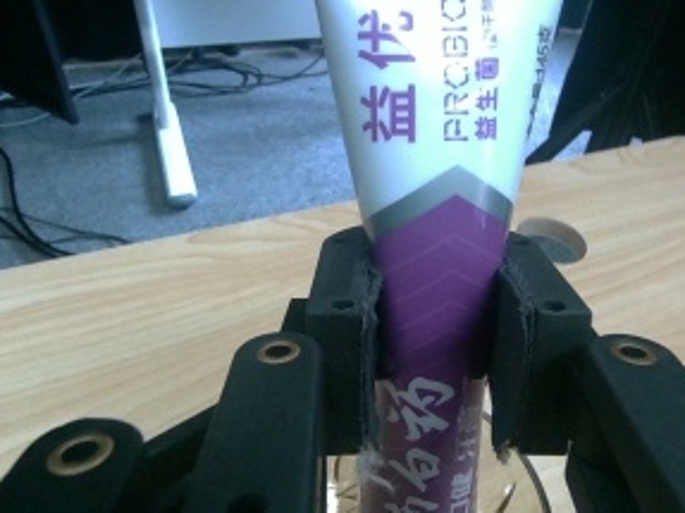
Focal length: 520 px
Q1. From where this photo was taken, how far away is the tube seen at 426,208 (inches)? Digits only.
A1. 3.2

Q2. Depth reading at the surface at 106,44 (inches)? Digits only.
A2. 67.7

Q3. What's the distance from my viewpoint to the surface at 416,206 (inches)? Digits only.
A3. 3.2

Q4. Is the surface at 495,237 further away from the camera than the surface at 306,79?
A4. no

Q5. How far is it from the tube seen at 426,208 over to the surface at 361,366 (inches)? Digits only.
A5. 1.1

